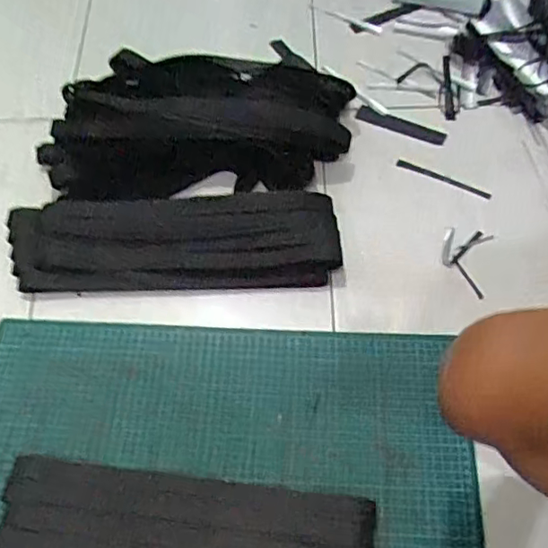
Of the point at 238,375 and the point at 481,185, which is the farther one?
the point at 481,185

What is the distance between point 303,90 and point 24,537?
63.5 centimetres

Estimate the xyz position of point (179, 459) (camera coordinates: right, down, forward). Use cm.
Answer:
(-10.6, 20.9, 61.8)

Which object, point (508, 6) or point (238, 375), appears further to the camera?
point (508, 6)

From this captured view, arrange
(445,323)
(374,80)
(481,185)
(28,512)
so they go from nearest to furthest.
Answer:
(28,512)
(445,323)
(481,185)
(374,80)

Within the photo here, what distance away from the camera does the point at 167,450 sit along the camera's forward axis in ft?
2.05

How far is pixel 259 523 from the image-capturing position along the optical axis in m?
0.58

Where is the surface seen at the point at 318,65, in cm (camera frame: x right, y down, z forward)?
(7.5, -34.6, 96.5)

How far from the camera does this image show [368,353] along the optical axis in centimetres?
68.6

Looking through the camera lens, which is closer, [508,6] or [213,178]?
[213,178]

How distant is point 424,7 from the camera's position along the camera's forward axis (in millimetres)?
979

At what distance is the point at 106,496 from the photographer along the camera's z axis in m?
0.59

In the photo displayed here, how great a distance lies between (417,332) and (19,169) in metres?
0.61

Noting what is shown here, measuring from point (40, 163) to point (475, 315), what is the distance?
646 mm

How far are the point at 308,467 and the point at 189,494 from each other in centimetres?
13.5

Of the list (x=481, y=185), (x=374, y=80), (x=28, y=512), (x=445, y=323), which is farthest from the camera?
(x=374, y=80)

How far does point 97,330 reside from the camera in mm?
710

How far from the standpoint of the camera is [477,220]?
30.60 inches

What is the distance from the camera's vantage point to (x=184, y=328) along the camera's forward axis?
0.72 meters

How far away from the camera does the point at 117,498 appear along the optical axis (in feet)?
1.93

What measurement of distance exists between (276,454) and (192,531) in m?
0.12

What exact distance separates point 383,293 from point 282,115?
27.2cm

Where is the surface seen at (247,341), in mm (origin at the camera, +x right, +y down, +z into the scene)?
(-34, 85, 699)
